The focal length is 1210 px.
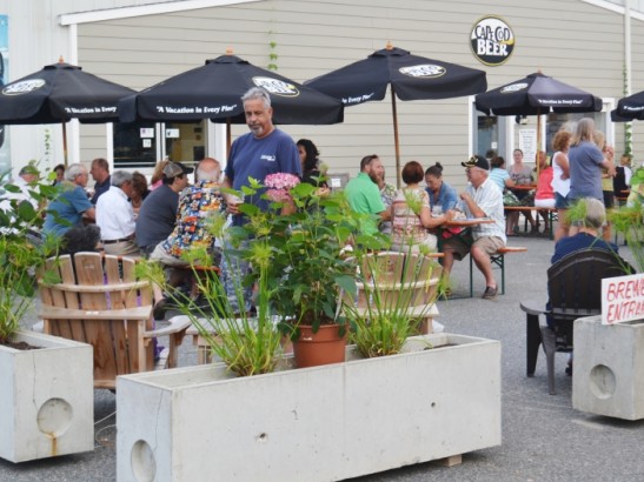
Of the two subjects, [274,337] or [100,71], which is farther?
[100,71]

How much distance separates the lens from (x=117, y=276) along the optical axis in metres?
6.60

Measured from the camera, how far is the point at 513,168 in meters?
19.8

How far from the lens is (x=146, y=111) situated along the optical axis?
10732mm

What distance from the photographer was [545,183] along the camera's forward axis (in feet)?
55.4

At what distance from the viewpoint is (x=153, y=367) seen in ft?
22.5

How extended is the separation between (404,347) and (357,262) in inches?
24.9

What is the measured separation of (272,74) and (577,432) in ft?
20.0

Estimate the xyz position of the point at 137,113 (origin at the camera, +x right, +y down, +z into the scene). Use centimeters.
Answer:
(-165, -114, 1083)

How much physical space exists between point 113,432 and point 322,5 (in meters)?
12.6

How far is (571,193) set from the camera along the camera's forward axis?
12.4 m

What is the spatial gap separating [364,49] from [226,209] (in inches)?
427

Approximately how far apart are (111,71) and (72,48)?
0.60m

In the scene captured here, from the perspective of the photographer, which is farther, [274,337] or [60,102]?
[60,102]

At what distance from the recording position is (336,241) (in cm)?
530

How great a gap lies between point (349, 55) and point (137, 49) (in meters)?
3.61

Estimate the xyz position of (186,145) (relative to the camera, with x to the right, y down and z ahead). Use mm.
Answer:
(-1907, -1353, 17099)

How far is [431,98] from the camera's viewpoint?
12.4 meters

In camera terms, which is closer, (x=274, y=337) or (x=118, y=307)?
(x=274, y=337)

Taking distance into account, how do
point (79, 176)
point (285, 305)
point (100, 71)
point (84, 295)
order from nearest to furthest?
point (285, 305) → point (84, 295) → point (79, 176) → point (100, 71)

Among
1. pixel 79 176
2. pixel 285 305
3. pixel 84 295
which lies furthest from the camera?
pixel 79 176

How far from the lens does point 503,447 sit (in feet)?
19.9

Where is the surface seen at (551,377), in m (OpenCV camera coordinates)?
(1.37, 0.82, 7.17)
